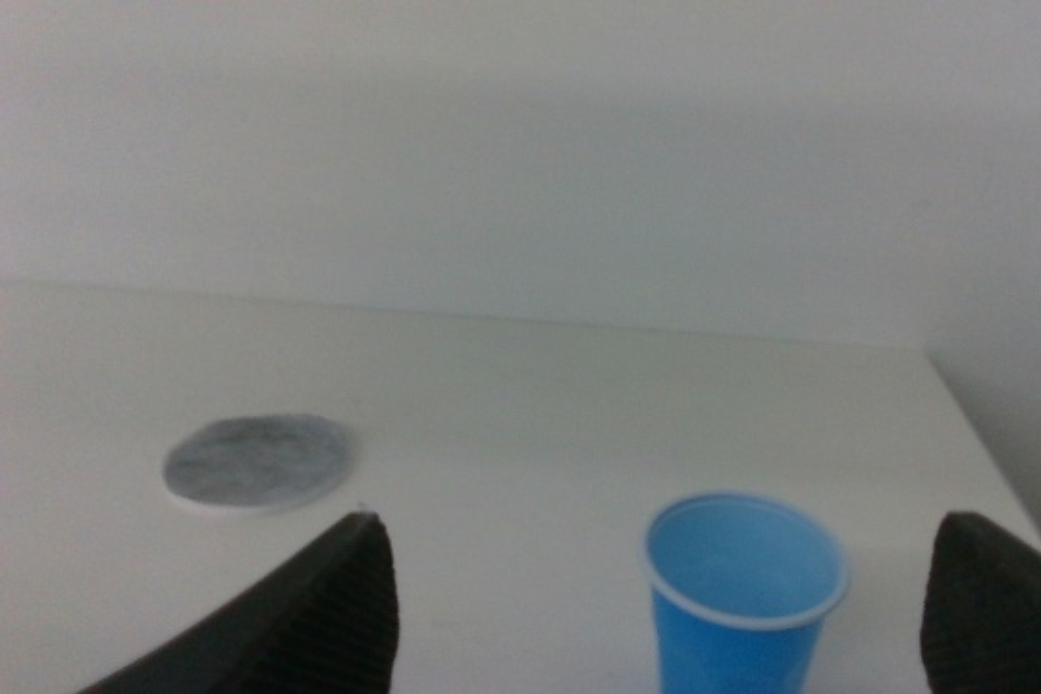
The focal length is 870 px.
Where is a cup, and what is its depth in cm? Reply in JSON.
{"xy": [747, 565], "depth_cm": 32.8}
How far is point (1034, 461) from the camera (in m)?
0.700
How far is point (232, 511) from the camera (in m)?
0.422
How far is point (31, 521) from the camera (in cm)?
41.4
